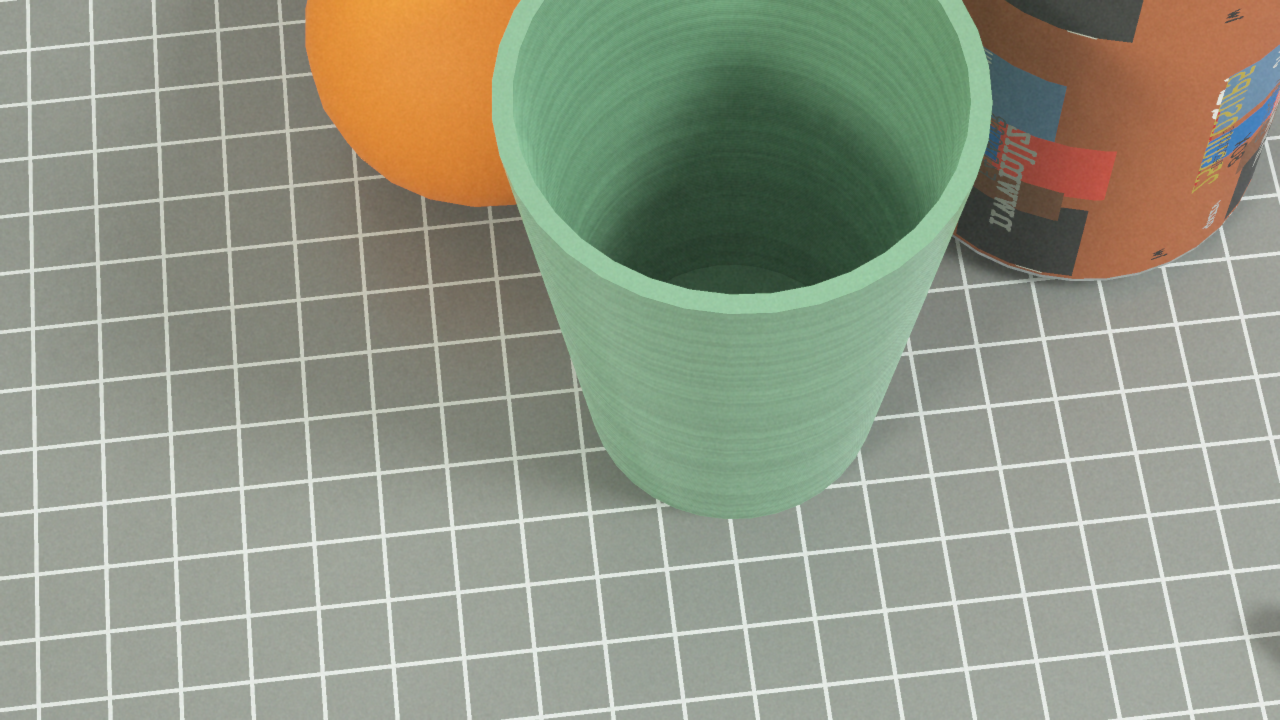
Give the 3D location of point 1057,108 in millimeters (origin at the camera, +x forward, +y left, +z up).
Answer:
(428, -65, 39)

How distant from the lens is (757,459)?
16.96 inches

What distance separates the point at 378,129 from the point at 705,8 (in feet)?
0.214

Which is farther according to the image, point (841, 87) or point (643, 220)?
point (643, 220)

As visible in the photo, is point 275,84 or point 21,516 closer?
point 21,516

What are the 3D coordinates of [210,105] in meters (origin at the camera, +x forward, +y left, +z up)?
(0.499, 0.078, 0.046)

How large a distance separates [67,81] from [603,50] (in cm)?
13.1

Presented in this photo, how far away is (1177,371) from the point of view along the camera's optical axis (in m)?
0.471

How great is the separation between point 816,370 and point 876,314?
0.015m

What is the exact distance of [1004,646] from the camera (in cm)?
45.0

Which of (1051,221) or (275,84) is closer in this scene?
(1051,221)

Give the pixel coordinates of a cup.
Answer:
(739, 204)

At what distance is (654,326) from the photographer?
382 millimetres

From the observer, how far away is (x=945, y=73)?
0.398 metres

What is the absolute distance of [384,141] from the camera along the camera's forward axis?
45.5 cm

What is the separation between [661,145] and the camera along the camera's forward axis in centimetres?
44.5

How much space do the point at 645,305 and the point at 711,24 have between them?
0.217 feet

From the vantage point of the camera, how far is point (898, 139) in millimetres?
423
